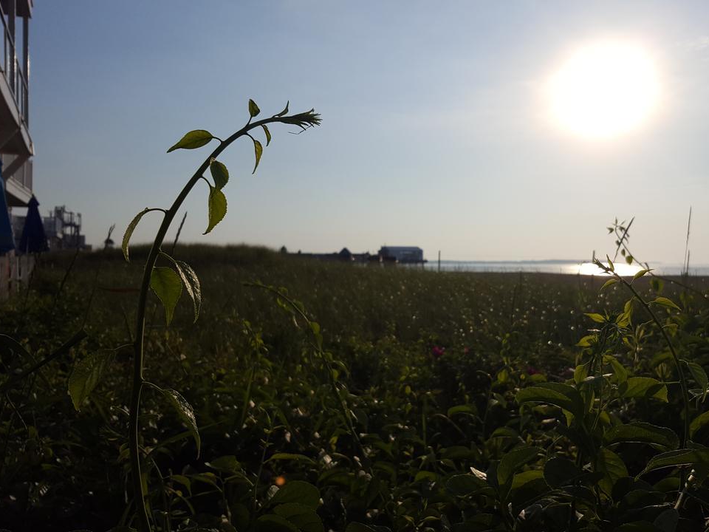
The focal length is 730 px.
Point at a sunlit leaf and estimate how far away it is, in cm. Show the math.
Location: (183, 413)
Endpoints: (153, 384), (200, 454)
Size in pixels = √((200 - 153)² + (454 - 384)²) = 84 px
Physical size ≈ 8.0 cm
Depth = focal length · physical size / size in pixels = 730 · 8.0 / 84 = 69.5 cm
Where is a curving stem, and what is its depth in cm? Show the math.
Location: (143, 301)
Endpoints: (140, 528), (248, 122)
Size in pixels = √((248 - 140)² + (528 - 122)²) = 420 px
Physical size ≈ 39.9 cm
Depth = focal length · physical size / size in pixels = 730 · 39.9 / 420 = 69.3 cm
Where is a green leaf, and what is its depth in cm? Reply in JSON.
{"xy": [687, 457], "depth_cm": 82.9}
